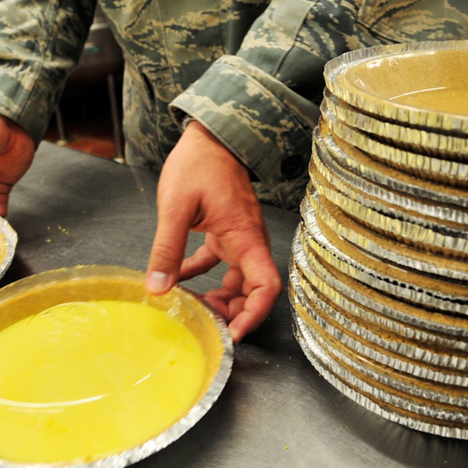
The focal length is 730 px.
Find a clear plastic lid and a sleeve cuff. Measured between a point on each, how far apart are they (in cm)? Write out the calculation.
Clear plastic lid: pixel (73, 375), depth ≈ 50.9 cm
Sleeve cuff: pixel (251, 117), depth ≈ 61.6 cm
Offset across the image ≈ 24.3 cm
Depth offset = 61.6 - 50.9 = 10.7 cm
Straight-line distance = sqrt(offset across the image^2 + depth offset^2) = sqrt(24.3^2 + 10.7^2) = 26.6 cm
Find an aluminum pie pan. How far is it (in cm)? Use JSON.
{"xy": [450, 409], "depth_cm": 45.4}
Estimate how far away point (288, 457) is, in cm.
49.1
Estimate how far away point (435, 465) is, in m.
0.477
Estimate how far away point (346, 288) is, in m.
0.454
